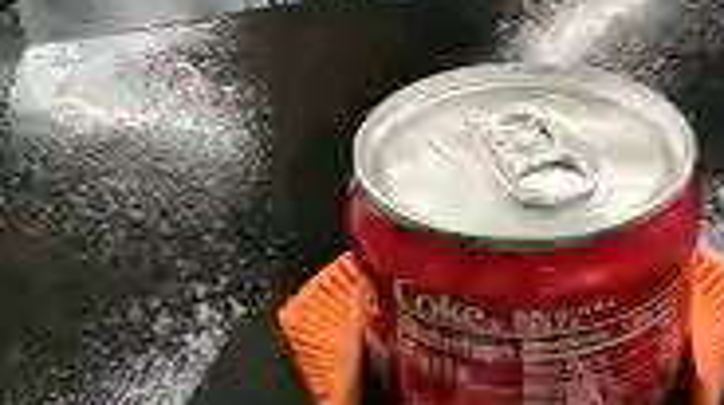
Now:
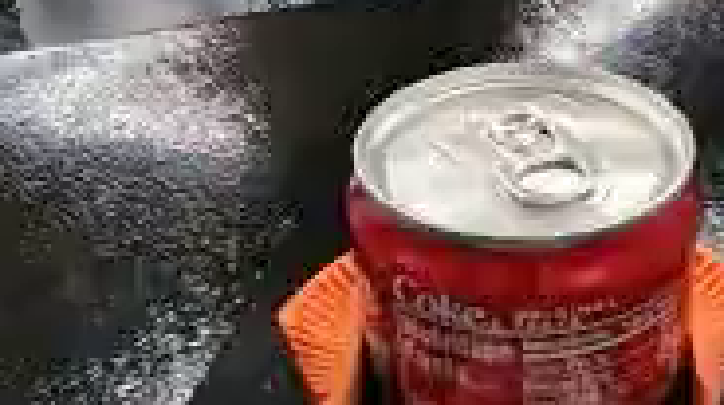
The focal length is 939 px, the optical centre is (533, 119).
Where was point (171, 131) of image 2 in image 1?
[176, 129]
